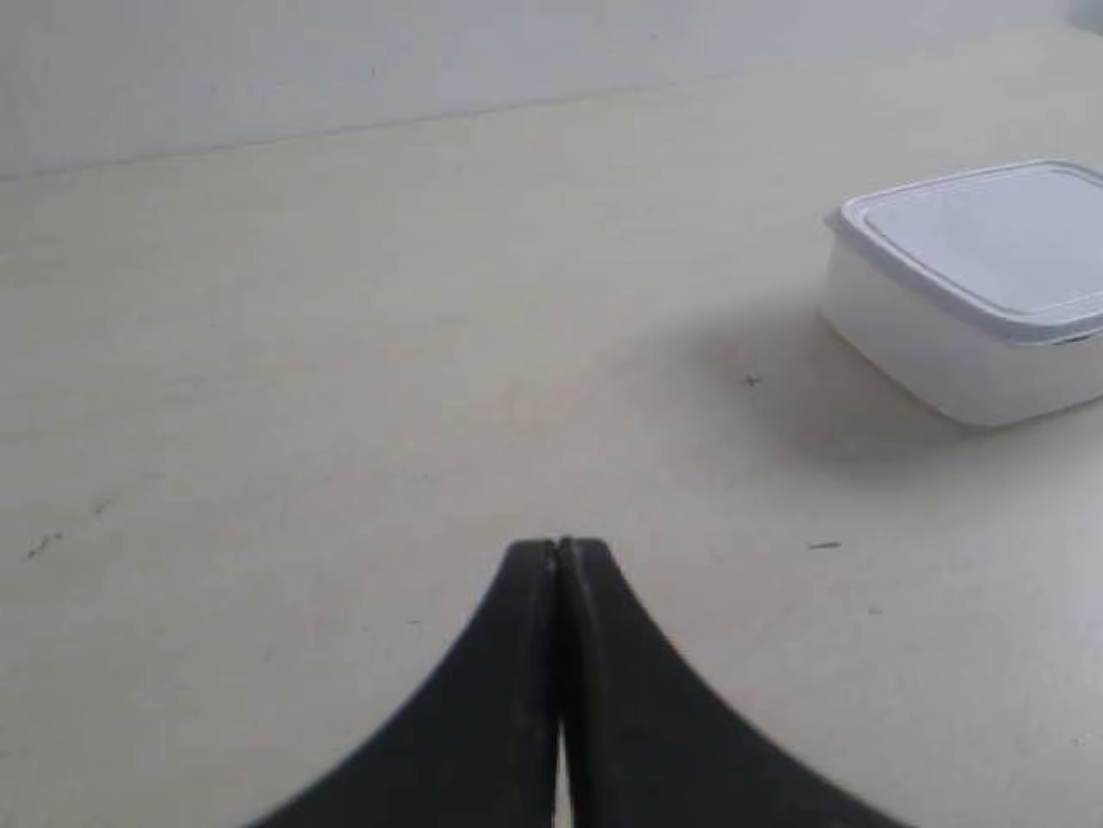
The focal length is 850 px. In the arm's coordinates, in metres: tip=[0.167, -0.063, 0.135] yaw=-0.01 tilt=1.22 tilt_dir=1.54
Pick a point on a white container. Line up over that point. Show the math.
White container: pixel (983, 285)
Spot straight below the gripper: below the image
Gap right in the image ≈ 0.199 m
Gap up in the image ≈ 0.246 m
Image right, in the arm's axes = (cos(yaw), sin(yaw)) = (cos(-0.01), sin(-0.01)) = (1.000, -0.010)
Image up, in the arm's axes = (-sin(yaw), cos(yaw)) = (0.010, 1.000)
Move = gap right * image right + gap up * image up = 0.199 * (1.000, -0.010) + 0.246 * (0.010, 1.000) = (0.201, 0.244) m
Goal = tip + move = (0.167, -0.063) + (0.201, 0.244) = (0.368, 0.181) m
Distance to move = sqrt(0.201^2 + 0.244^2) = 0.316 m
Lined up to begin with (within 0.02 m)? 0.316 >= 0.02, so no
